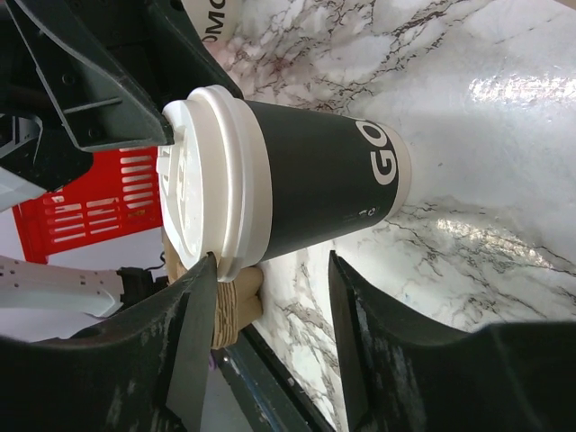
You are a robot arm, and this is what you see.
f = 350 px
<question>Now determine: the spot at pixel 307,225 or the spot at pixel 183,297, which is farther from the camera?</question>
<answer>spot at pixel 307,225</answer>
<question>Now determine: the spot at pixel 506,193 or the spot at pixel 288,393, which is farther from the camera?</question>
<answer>spot at pixel 288,393</answer>
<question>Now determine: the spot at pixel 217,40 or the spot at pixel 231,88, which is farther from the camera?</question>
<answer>spot at pixel 217,40</answer>
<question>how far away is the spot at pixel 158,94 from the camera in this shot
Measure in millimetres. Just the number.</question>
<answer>229</answer>
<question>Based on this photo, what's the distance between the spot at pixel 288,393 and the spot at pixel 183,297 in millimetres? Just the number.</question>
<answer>321</answer>
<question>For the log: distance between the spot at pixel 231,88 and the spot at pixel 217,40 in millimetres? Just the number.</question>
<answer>244</answer>
